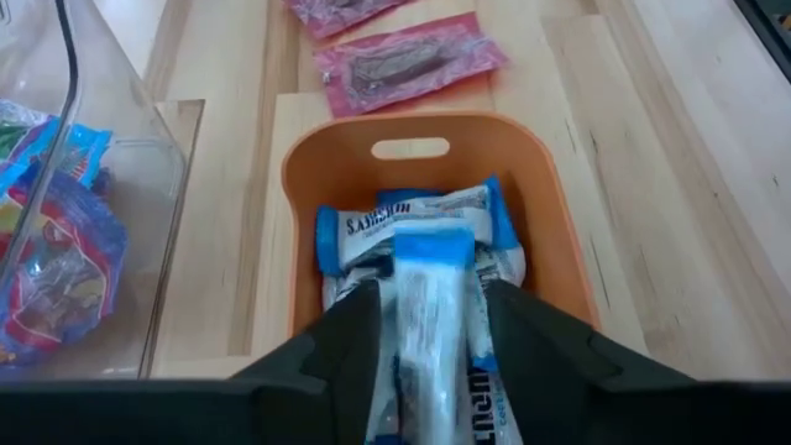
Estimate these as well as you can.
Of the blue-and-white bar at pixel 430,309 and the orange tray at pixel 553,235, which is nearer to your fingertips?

The blue-and-white bar.

